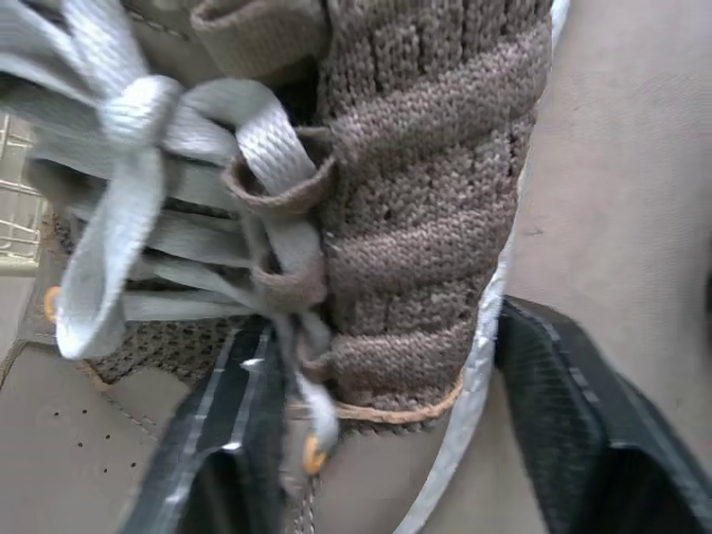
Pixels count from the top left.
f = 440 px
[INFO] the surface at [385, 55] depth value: 63 millimetres
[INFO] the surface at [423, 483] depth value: 105 millimetres
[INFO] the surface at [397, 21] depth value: 62 millimetres
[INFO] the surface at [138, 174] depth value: 70 millimetres
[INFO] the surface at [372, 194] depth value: 72 millimetres
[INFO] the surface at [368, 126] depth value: 66 millimetres
